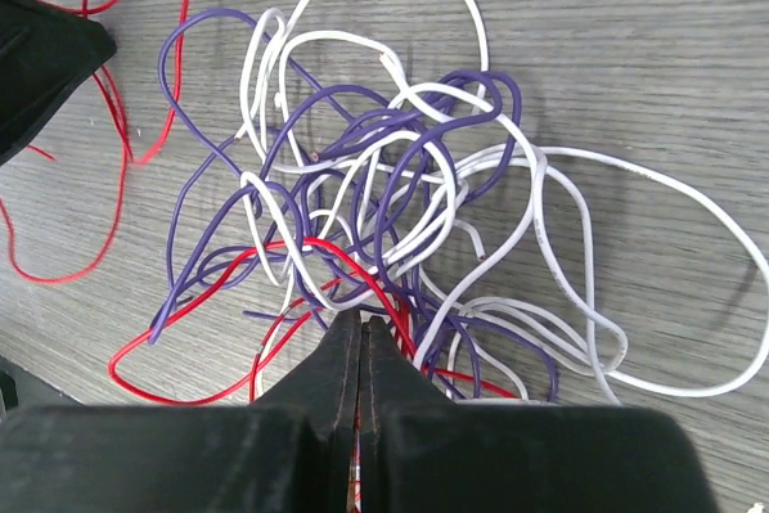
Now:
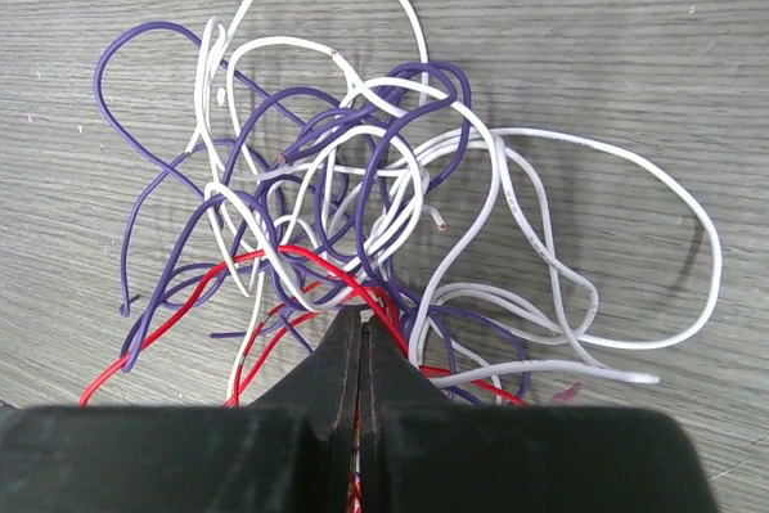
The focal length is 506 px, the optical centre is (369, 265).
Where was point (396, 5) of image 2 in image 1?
[462, 7]
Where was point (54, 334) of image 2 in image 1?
[110, 331]
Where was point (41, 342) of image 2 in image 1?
[98, 338]
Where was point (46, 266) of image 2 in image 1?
[104, 265]
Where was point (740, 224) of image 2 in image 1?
out of view
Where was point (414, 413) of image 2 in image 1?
on the gripper
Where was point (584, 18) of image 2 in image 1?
[671, 18]
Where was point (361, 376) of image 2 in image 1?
on the gripper
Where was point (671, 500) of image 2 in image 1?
on the gripper
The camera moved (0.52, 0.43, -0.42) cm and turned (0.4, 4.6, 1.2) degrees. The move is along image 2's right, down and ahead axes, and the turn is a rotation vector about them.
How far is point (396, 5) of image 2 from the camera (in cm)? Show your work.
Same point in image 1: (462, 7)
Lens distortion: small
Without the rotation = (462, 7) rotated by (-0.4, -4.6, -1.2) degrees = (415, 13)
Parallax in x = 415 - 396 = 19 px
Pixels from centre = 415 - 369 = 46 px
Depth = (focal length * move right - pixels from centre * move ahead) / parallax = (506 * 0.52 - 46 * (-0.42)) / 19 = (263.12 - (-19.32)) / 19 = 282.44 / 19 = 14.9 cm
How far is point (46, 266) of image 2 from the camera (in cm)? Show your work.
Same point in image 1: (104, 265)
Lens distortion: small
Without the rotation = (104, 265) rotated by (-0.4, -4.6, -1.2) degrees = (50, 275)
Parallax in y = 275 - 266 = 9 px, too small to triangulate
Depth ≈ 25.0 cm
